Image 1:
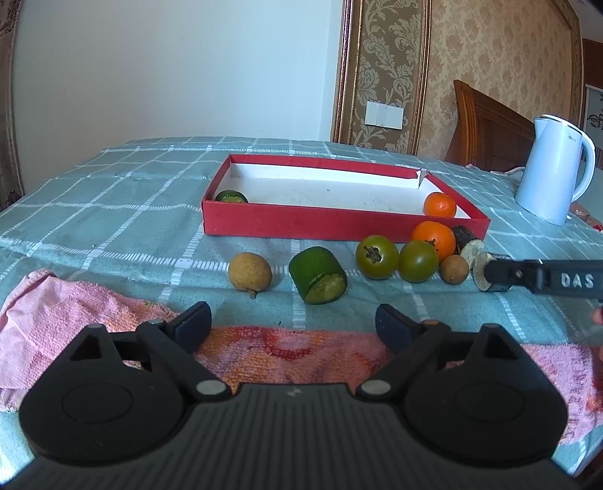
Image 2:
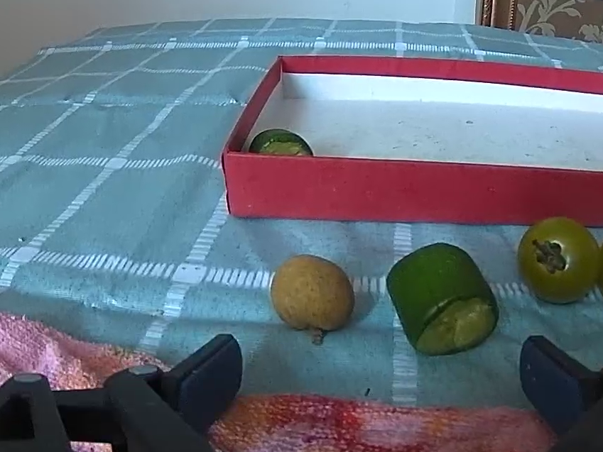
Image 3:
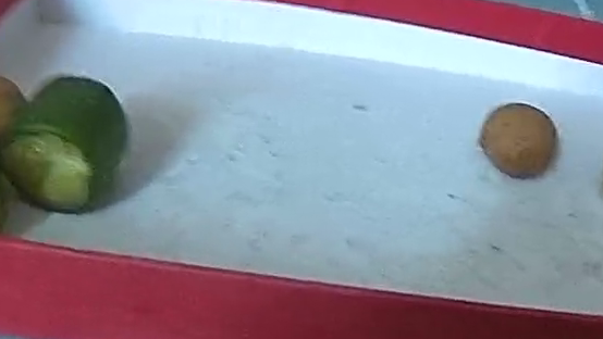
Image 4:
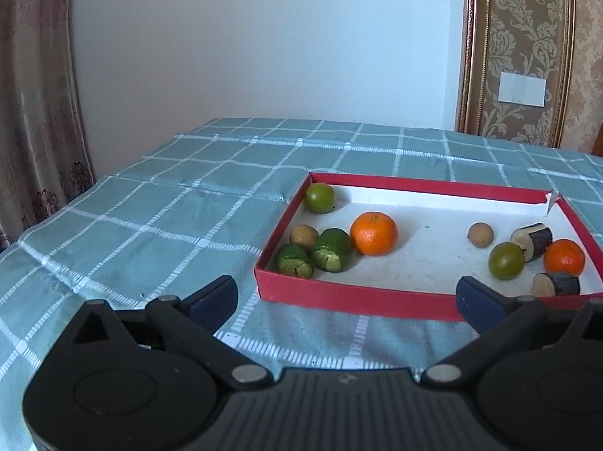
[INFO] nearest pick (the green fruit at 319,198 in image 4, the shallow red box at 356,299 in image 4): The shallow red box.
